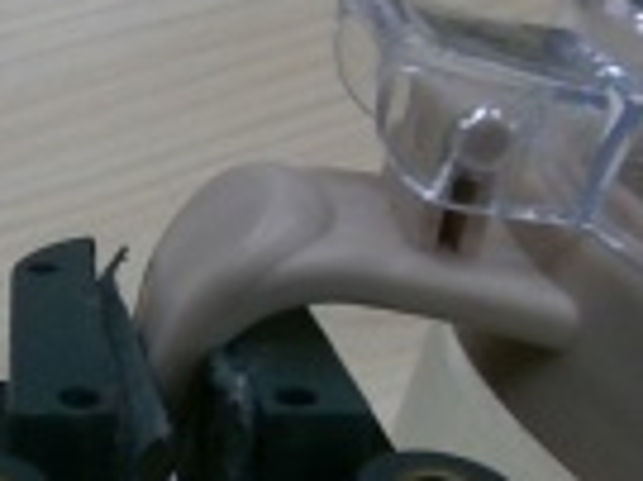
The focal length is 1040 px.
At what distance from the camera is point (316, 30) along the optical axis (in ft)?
0.990

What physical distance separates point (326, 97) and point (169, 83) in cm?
4.1

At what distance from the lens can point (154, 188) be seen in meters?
0.237

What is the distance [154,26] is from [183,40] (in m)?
0.010

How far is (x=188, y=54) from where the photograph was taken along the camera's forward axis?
280 mm

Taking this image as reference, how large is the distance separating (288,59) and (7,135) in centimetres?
8.4

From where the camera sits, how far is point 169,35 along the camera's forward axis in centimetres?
28.7

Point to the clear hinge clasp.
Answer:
(478,111)

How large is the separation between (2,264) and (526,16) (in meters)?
0.187

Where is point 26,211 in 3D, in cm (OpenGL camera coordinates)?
(-6.5, 0.6, -22.2)

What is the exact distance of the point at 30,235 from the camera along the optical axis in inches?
8.51

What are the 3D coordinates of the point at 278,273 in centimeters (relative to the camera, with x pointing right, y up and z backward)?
(-0.4, -0.3, -9.0)

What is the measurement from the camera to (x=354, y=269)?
92 mm

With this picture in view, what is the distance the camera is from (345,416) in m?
0.080

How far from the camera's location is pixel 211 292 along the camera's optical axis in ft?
0.294
